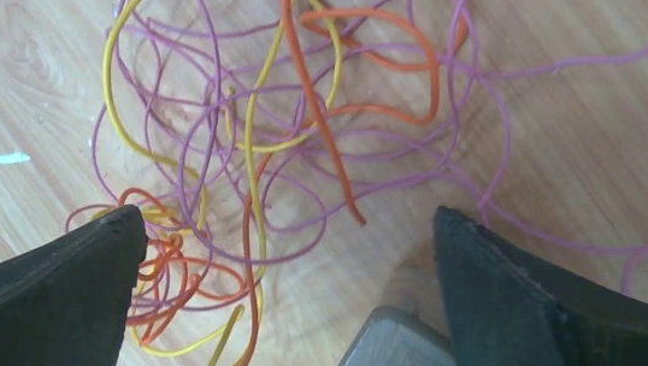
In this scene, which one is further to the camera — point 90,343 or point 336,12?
point 336,12

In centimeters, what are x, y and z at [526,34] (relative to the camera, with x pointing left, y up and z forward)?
(-5.0, 3.7, 12.7)

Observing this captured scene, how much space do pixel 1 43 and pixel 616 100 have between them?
0.215 metres

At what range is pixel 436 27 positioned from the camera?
5.27 inches

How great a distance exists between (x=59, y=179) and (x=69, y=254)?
12.7 cm

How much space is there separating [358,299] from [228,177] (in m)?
0.061

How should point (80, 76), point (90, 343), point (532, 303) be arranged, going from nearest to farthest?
point (532, 303), point (90, 343), point (80, 76)

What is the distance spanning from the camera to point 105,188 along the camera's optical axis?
0.205 meters

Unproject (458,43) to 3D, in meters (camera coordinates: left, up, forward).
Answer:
(-0.035, 0.036, 0.133)

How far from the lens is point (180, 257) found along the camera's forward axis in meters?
0.202

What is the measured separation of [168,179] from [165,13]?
6.0 centimetres

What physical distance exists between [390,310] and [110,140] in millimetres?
123

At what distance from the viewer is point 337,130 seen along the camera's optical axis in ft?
0.511

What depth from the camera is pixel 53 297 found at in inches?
3.79

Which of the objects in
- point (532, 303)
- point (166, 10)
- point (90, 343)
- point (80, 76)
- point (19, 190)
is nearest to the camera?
point (532, 303)

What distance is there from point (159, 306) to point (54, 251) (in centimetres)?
11.0

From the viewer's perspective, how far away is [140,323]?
222 mm

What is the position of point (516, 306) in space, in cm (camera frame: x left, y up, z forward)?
(-3.3, -2.1, 9.2)

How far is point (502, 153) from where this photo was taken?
14.0 centimetres

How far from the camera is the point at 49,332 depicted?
9.5cm

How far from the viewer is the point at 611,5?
0.387 ft

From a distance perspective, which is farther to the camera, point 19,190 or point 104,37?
point 19,190

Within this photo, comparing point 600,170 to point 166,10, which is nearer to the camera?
point 600,170
